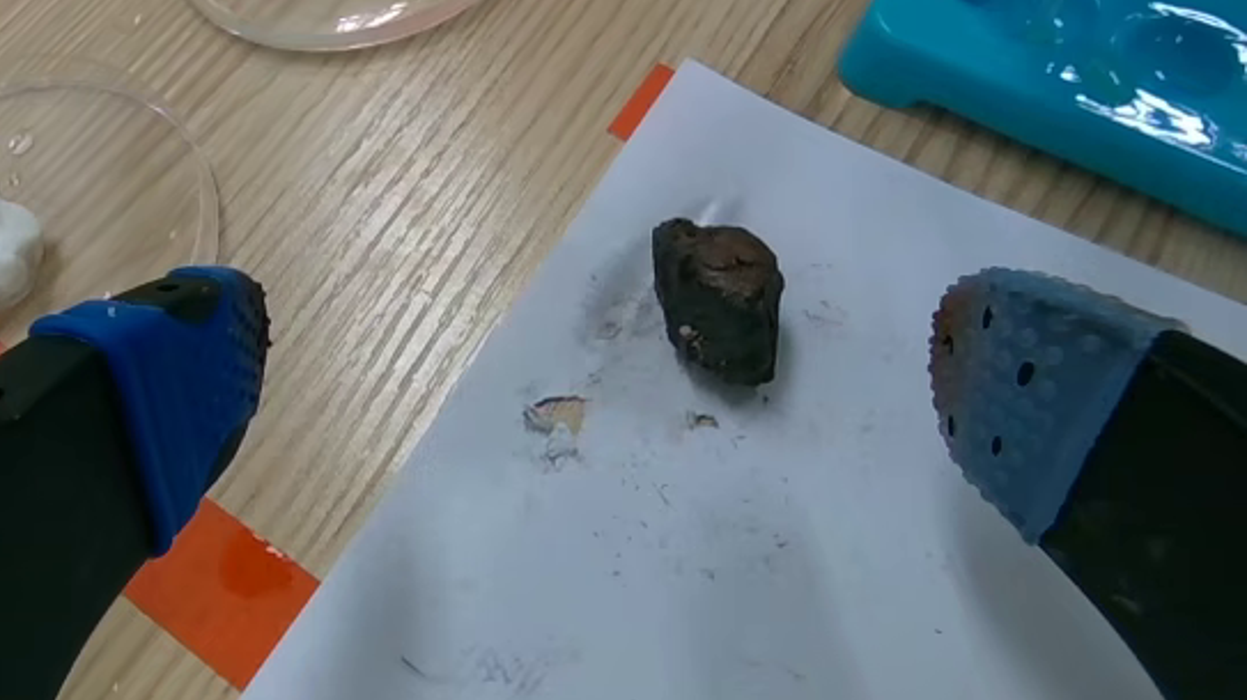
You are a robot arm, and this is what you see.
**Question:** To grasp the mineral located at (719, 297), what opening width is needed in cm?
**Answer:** 1.9 cm

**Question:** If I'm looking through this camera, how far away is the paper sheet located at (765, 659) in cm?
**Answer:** 13.0 cm

